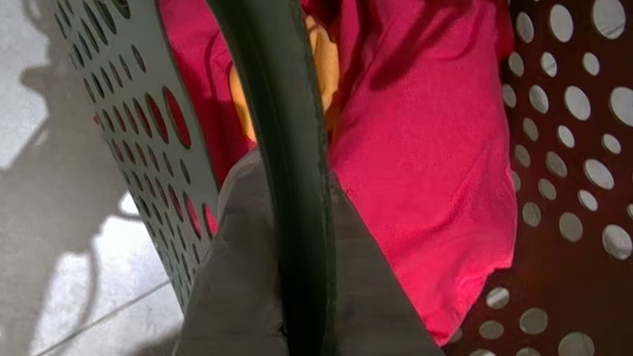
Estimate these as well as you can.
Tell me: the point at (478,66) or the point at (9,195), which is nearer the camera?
the point at (478,66)

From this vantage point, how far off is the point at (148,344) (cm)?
approximately 55.0 centimetres

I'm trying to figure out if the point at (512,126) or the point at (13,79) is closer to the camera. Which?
the point at (512,126)

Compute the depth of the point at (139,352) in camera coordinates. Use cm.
approximately 54.8 centimetres

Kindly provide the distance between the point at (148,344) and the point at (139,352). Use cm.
approximately 1.3 centimetres

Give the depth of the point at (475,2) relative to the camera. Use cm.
approximately 27.4 centimetres

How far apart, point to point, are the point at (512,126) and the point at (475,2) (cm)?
approximately 7.1 centimetres

